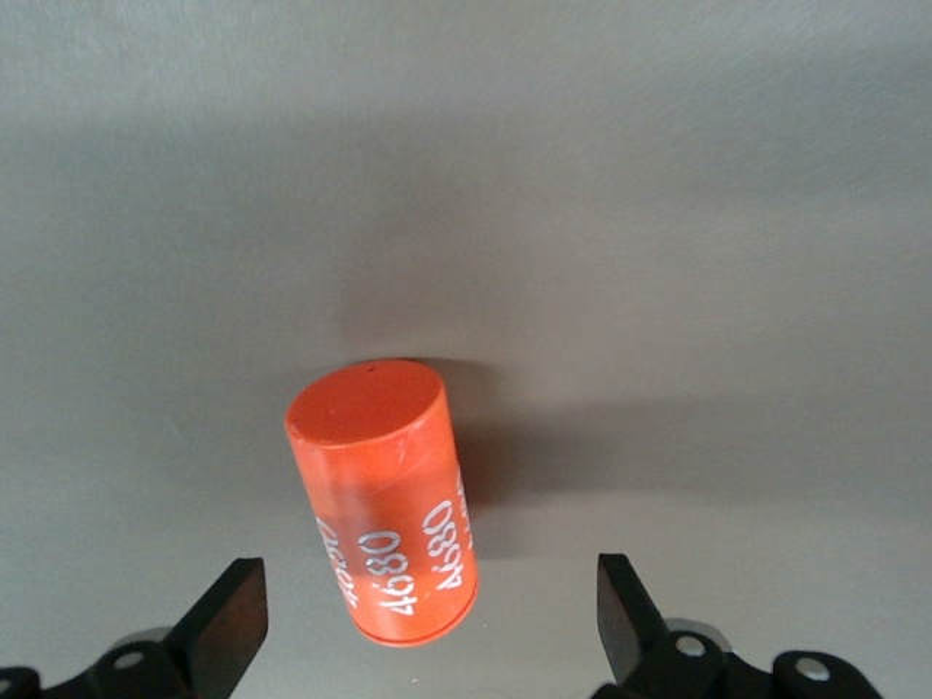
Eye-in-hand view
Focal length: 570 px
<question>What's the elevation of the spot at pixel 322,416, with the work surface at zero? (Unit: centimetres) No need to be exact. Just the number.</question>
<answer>3</answer>
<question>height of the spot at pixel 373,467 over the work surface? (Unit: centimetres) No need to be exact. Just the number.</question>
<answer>4</answer>
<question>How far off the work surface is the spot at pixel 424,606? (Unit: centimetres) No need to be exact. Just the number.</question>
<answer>4</answer>
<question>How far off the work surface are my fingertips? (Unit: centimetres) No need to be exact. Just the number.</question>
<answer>4</answer>
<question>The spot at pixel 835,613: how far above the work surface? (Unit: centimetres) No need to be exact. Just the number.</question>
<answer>0</answer>
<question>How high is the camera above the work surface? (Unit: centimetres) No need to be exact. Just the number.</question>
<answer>15</answer>
